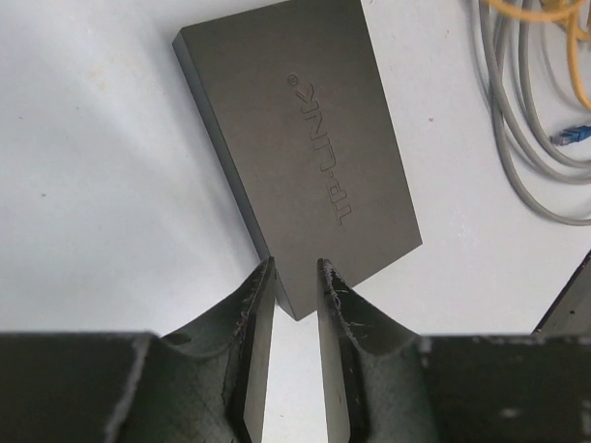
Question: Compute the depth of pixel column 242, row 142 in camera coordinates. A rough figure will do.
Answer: From where the picture was taken, pixel column 242, row 142 is about 0.19m away.

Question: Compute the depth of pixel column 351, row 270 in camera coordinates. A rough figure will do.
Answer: From where the picture was taken, pixel column 351, row 270 is about 0.23m away.

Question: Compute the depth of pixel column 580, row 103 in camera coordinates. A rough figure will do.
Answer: From where the picture was taken, pixel column 580, row 103 is about 0.34m away.

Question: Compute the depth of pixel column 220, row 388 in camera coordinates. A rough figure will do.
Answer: From where the picture was taken, pixel column 220, row 388 is about 0.06m away.

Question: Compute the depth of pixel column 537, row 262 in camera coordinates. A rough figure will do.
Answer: From where the picture was taken, pixel column 537, row 262 is about 0.35m away.

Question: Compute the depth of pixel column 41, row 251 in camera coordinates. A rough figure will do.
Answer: From where the picture was taken, pixel column 41, row 251 is about 0.17m away.

